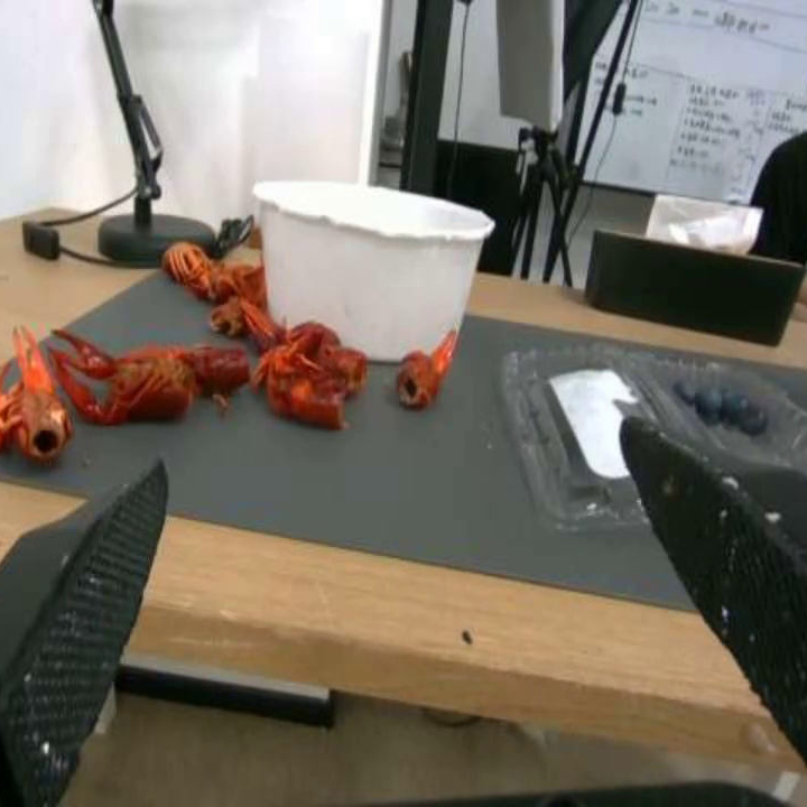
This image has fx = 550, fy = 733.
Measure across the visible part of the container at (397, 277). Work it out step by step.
Actual size ~ 18.0 cm
Edges: (264, 249), (469, 293)
Size in the image = sqrt((469 - 264)**2 + (293 - 249)**2) = 210 px
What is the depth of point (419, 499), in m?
0.307
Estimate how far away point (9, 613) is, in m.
0.075
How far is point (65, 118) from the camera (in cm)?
83.9
